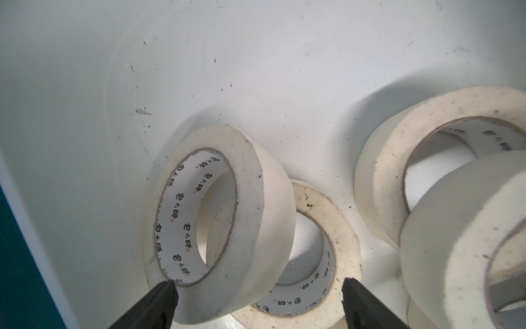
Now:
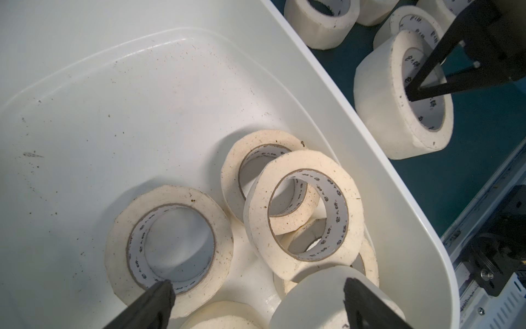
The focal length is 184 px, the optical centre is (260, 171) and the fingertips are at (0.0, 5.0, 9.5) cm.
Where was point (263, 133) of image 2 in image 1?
[470, 94]
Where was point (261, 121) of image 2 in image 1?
[444, 64]
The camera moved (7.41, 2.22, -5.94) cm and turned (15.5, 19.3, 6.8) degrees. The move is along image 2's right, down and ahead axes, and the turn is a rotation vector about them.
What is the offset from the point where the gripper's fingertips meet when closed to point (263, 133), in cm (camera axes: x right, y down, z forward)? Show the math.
In image 1: (470, 94)
Lens distortion: small
Without the rotation = (470, 94) rotated by (-15.5, -19.3, -6.8) degrees = (351, 145)
Disparity in x = 351 − 263 = 88 px
Pixels from centre = 351 − 260 = 91 px
Depth = (focal length × move right − pixels from centre × move ahead) / disparity = (184 × 7.41 − 91 × (-5.94)) / 88 = (1363.44 − (-540.54)) / 88 = 1903.98 / 88 = 21.6 cm
Right of the camera ≈ 0.3 cm
Down from the camera ≈ -4.2 cm
From the fingertips = (right, down, depth) − fingertips = (0.3, -4.2, 21.6) − (0.0, 5.0, 9.5) = (0.3, -9.2, 12.1) cm
Between the fingers? no
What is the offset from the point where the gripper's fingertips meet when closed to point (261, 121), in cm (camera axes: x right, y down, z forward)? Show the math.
In image 1: (444, 64)
Lens distortion: small
Without the rotation = (444, 64) rotated by (-15.5, -19.3, -6.8) degrees = (331, 125)
Disparity in x = 331 − 261 = 70 px
Pixels from centre = 331 − 260 = 71 px
Depth = (focal length × move right − pixels from centre × move ahead) / disparity = (184 × 7.41 − 71 × (-5.94)) / 70 = (1363.44 − (-421.74)) / 70 = 1785.18 / 70 = 25.5 cm
Right of the camera ≈ 0.1 cm
Down from the camera ≈ -6.5 cm
From the fingertips = (right, down, depth) − fingertips = (0.1, -6.5, 25.5) − (0.0, 5.0, 9.5) = (0.1, -11.5, 16.0) cm
Between the fingers? no
